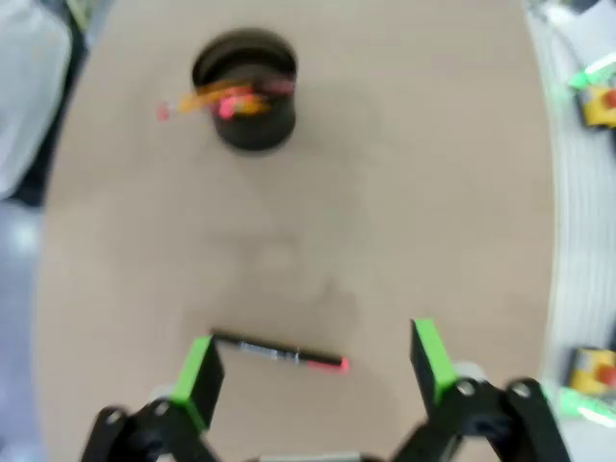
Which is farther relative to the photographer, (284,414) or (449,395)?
(284,414)

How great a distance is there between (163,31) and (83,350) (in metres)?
0.371

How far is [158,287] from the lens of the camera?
12.43 inches

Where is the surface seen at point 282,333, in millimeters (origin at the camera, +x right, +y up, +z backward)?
(-27, -90, -321)

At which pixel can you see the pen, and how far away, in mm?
(279, 352), 311 mm

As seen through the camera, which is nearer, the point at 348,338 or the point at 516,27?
the point at 348,338

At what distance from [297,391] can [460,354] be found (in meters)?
0.172

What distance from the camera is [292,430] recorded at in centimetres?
31.5

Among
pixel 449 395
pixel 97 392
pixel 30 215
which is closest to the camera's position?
pixel 449 395

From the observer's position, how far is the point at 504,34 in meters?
0.368

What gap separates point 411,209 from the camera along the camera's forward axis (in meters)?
0.338

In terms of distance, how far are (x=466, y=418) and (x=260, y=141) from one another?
280mm

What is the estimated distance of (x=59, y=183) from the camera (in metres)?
0.314

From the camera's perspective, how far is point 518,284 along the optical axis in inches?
13.41

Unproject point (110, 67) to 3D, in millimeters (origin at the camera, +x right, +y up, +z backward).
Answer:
(-235, 199, -329)

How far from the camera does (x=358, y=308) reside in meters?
0.327

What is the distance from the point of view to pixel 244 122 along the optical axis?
265mm

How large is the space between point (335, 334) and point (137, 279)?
20.1 cm
